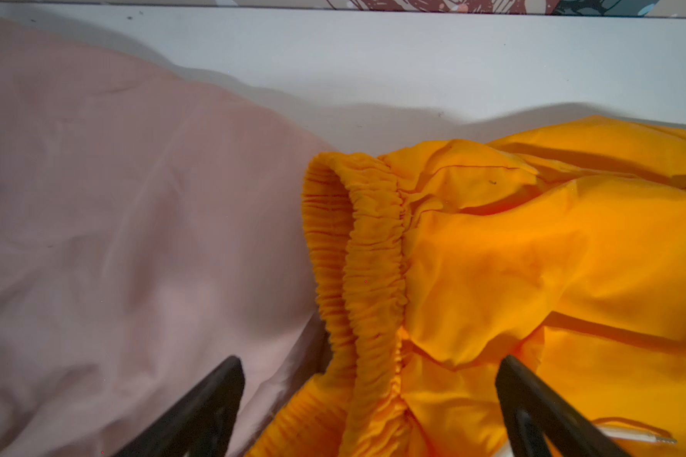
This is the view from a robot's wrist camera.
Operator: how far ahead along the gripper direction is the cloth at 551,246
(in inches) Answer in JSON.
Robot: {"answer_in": 3.1}
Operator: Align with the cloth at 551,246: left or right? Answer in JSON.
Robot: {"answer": "right"}
